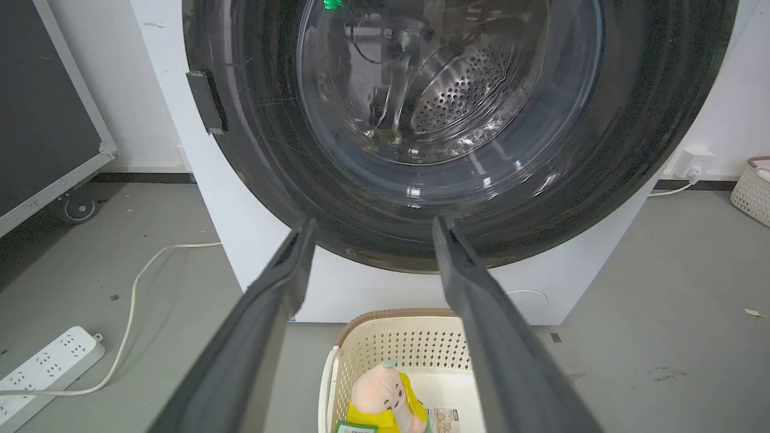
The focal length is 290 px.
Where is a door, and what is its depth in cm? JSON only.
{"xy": [649, 150], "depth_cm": 28.7}
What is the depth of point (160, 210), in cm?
91.5
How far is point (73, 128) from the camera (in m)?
0.769
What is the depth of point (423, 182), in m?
0.406
